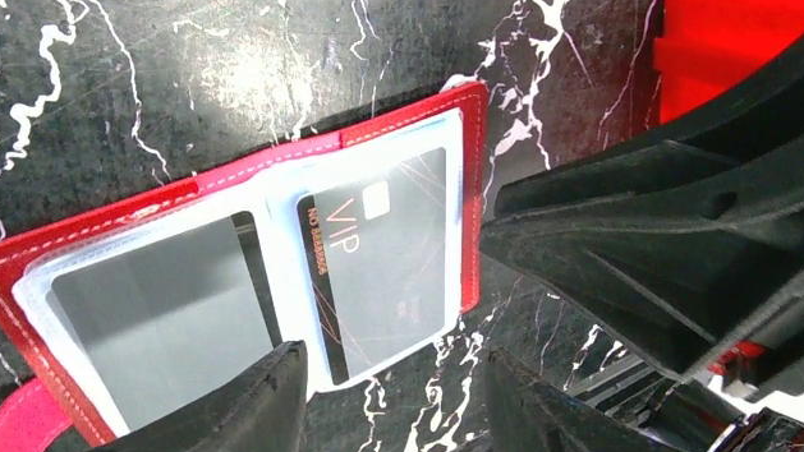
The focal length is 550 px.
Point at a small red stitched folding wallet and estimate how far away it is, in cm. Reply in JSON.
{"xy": [304, 238], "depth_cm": 17.0}
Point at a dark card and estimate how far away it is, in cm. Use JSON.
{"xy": [372, 222], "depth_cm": 17.9}
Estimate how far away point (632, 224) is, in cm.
15.2
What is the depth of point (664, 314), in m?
0.176
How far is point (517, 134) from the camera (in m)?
0.215
